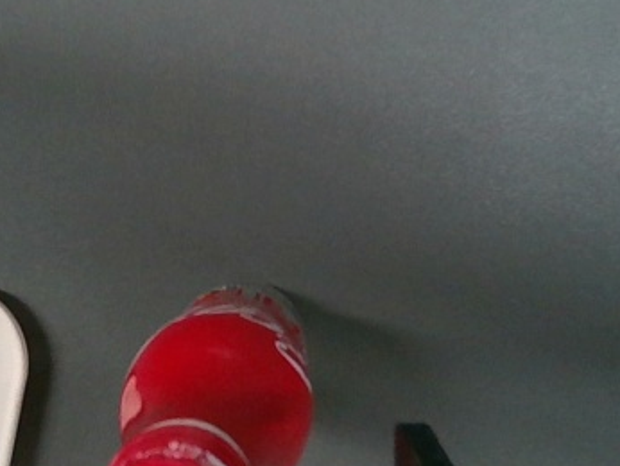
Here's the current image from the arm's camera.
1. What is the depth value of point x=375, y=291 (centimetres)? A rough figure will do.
29 centimetres
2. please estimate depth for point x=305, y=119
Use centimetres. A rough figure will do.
29 centimetres
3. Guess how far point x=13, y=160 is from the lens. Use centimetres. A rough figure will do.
28 centimetres
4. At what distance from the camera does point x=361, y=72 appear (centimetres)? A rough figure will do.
29 centimetres
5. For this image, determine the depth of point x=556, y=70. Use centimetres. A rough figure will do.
29 centimetres
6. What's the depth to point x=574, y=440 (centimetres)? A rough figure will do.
30 centimetres
